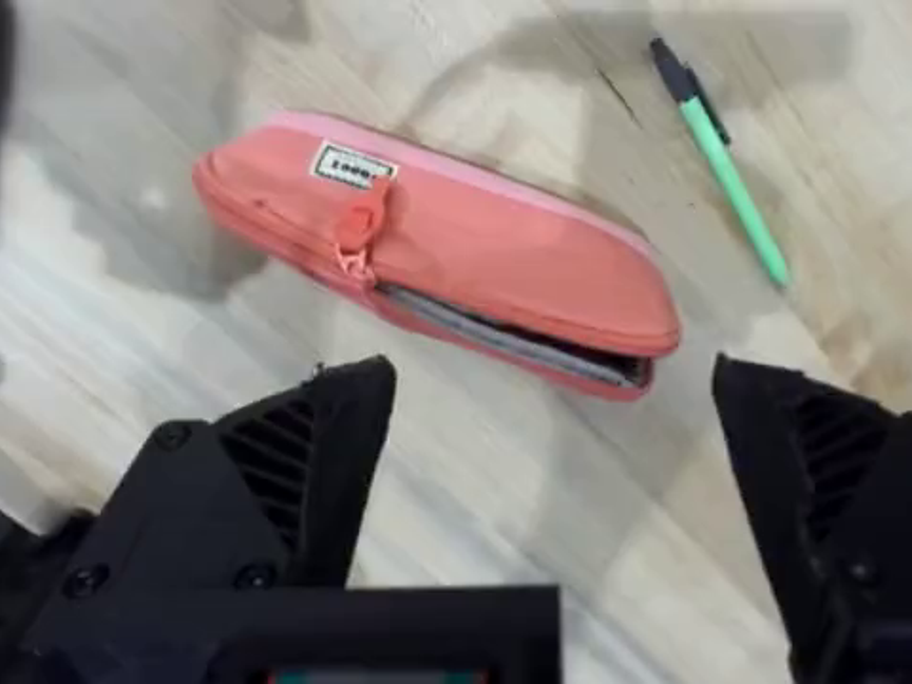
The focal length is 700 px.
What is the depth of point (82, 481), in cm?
42.9
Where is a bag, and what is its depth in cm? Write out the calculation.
Location: (485, 265)
Endpoints: (199, 160), (678, 332)
Size in pixels = sqrt((678 - 199)^2 + (332 - 160)^2) = 509 px
Actual size ≈ 22.6 cm
Depth = focal length * actual size / size in pixels = 700 * 22.6 / 509 = 31.1 cm
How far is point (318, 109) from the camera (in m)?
0.350
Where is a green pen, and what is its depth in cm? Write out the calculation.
Location: (679, 76)
Endpoints: (658, 39), (788, 277)
Size in pixels = sqrt((788 - 658)^2 + (277 - 39)^2) = 271 px
Actual size ≈ 14.3 cm
Depth = focal length * actual size / size in pixels = 700 * 14.3 / 271 = 36.9 cm
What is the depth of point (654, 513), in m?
0.444
